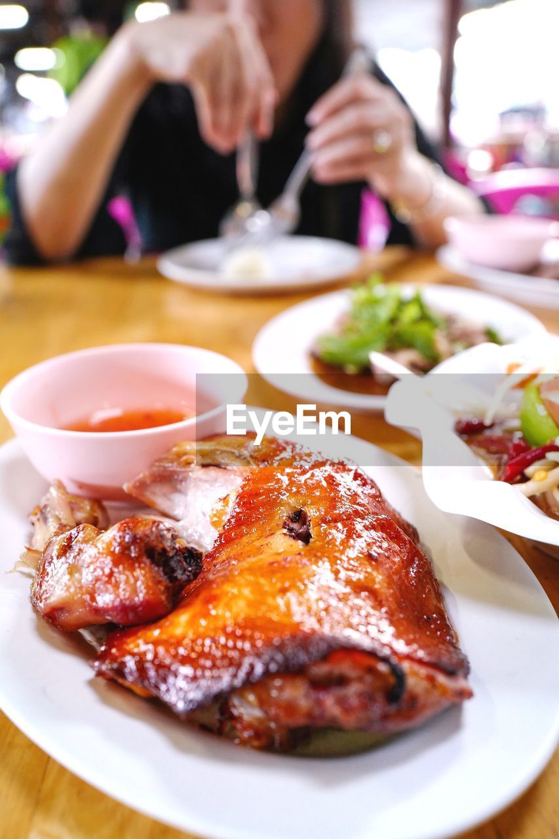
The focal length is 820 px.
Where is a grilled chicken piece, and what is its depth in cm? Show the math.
Location: (298, 611)
Endpoints: (104, 647), (439, 589)
Size in the image = √((439 - 104)² + (647 - 589)²) = 340 px
Actual size ≈ 11.7 cm
Distance = focal length · actual size / size in the image = 820 · 11.7 / 340 = 28.2 cm
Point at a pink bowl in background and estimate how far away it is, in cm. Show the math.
Location: (500, 239)
Endpoints: (447, 236), (558, 236)
Size in the image = 558 - 447 = 111 px
Actual size ≈ 8.8 cm
Distance = focal length · actual size / size in the image = 820 · 8.8 / 111 = 65.0 cm
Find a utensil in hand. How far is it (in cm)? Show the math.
Location: (293, 186)
Endpoints: (257, 245), (366, 50)
Size in the image = √((366 - 257)² + (245 - 50)²) = 223 px
Actual size ≈ 20.2 cm
Distance = focal length · actual size / size in the image = 820 · 20.2 / 223 = 74.3 cm
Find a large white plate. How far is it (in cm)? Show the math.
Location: (326, 311)
Endpoints: (255, 362), (522, 309)
Size in the image = √((522 - 255)² + (362 - 309)²) = 272 px
Actual size ≈ 17.5 cm
Distance = focal length · actual size / size in the image = 820 · 17.5 / 272 = 52.8 cm
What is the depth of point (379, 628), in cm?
27.9
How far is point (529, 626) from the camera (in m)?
0.30
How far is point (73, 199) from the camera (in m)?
0.71
